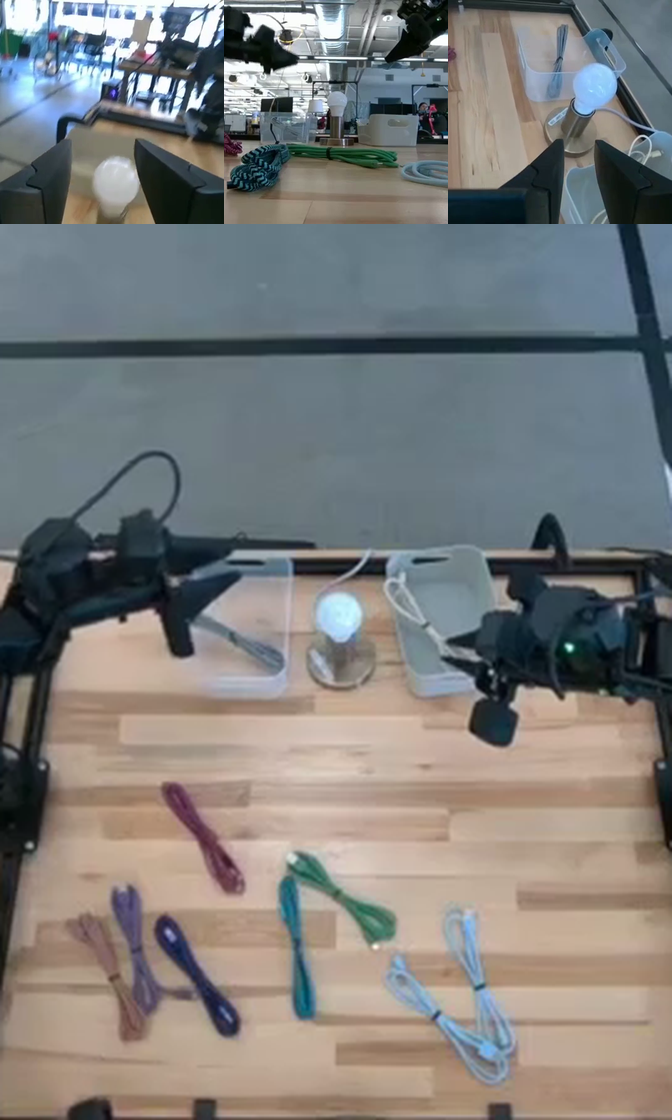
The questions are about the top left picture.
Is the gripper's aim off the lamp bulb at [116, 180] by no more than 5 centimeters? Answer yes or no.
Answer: no
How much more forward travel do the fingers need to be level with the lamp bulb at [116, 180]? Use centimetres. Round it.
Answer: 10
